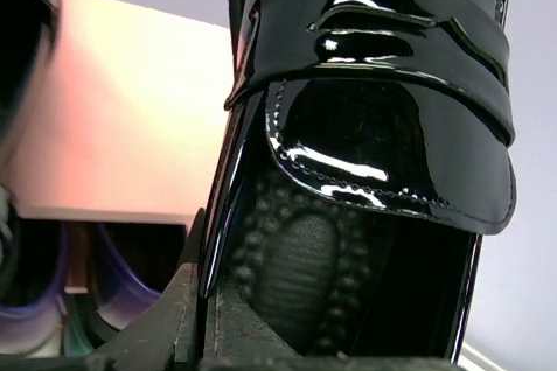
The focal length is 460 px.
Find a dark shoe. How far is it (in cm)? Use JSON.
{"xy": [364, 177], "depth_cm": 10.1}
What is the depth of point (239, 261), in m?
0.15
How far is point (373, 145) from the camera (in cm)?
10.2
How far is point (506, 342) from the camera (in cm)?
84.2
